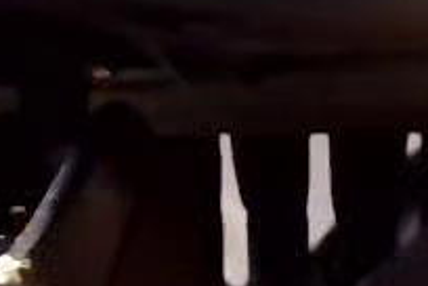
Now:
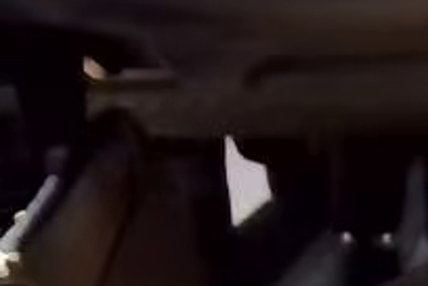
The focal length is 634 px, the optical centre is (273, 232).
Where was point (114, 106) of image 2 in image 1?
on the gripper
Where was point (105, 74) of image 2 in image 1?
on the gripper
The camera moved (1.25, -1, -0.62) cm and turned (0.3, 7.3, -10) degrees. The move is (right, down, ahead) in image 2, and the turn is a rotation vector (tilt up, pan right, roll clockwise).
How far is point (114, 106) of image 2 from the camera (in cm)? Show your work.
Same point in image 1: it moves with the camera, so can't triangulate
Depth ≈ 6.5 cm
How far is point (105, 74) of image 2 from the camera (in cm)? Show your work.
Same point in image 1: it moves with the camera, so can't triangulate
Depth ≈ 6.4 cm
